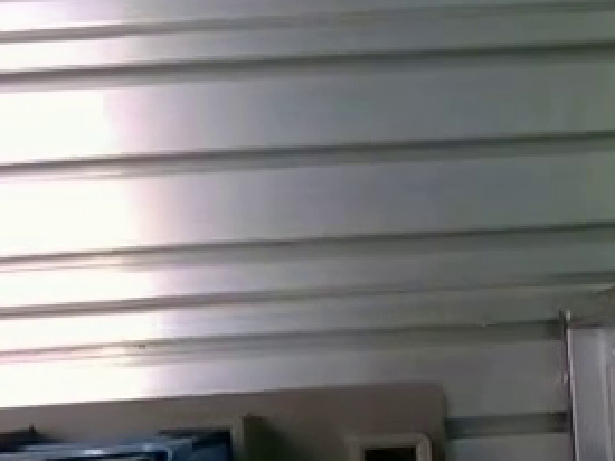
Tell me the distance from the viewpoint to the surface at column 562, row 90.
38.6 cm.
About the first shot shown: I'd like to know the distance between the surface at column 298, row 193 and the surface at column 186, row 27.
8.6 cm.
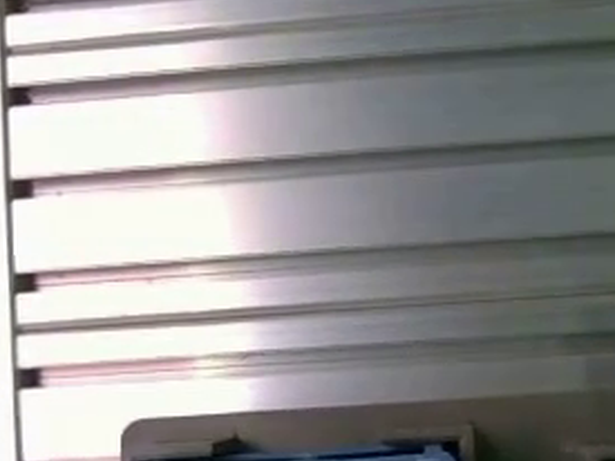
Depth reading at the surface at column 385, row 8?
37.8 cm.
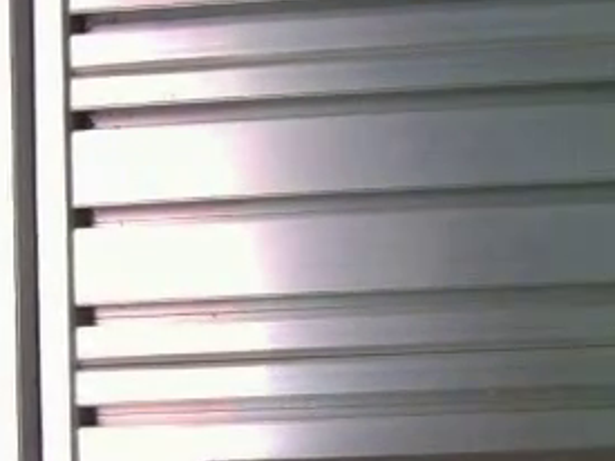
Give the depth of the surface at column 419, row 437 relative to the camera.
33.1 cm.
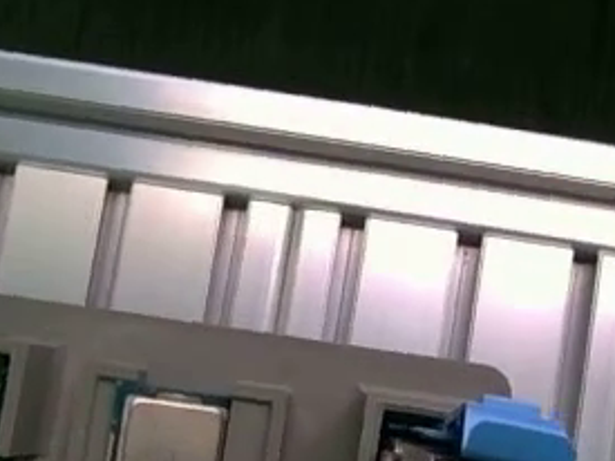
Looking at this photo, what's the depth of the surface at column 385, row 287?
29.3 cm.
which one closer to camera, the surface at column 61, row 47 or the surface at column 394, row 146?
The surface at column 394, row 146.
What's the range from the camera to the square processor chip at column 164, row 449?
26.9 cm.
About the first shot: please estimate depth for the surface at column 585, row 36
38.9 cm.
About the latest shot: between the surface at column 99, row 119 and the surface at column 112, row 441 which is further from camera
The surface at column 99, row 119.
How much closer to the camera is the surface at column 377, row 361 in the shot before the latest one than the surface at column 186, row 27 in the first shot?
5.8 cm.
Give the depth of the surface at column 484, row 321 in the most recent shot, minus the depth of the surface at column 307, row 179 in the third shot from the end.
-8.0 cm.
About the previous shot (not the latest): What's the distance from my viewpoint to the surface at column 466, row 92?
35.3 cm.
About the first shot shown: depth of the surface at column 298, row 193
38.3 cm.
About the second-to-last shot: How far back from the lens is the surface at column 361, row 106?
35.9 cm.
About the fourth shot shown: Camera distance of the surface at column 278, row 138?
30.6 cm.
